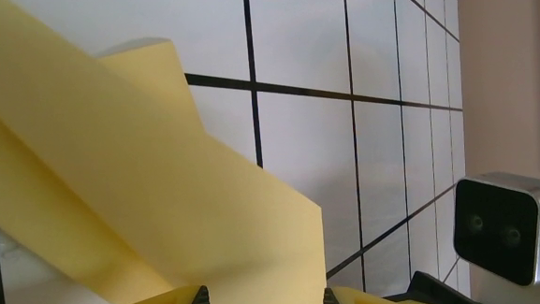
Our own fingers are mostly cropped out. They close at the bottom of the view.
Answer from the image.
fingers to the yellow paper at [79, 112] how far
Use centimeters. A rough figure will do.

Around 7 cm, I'd say.

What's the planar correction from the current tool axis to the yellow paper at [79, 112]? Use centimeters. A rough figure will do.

Move 5 cm left and 4 cm up.

